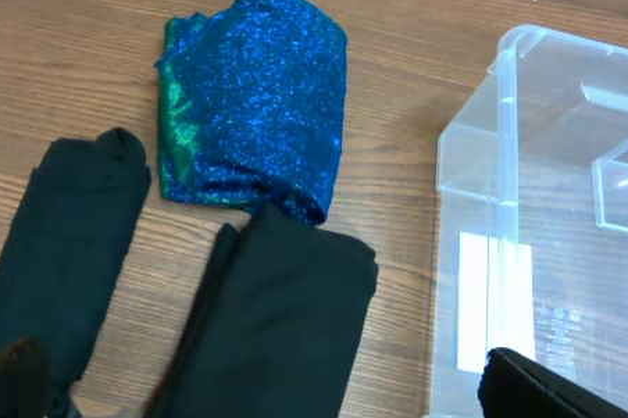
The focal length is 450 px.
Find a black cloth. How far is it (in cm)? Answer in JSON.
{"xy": [249, 399], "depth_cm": 31.5}
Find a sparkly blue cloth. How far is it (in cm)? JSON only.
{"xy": [252, 64], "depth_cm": 37.8}
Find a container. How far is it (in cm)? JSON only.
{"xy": [573, 281], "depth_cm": 42.9}
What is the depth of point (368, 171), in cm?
44.0
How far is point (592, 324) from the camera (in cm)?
41.8
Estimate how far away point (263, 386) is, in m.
0.32
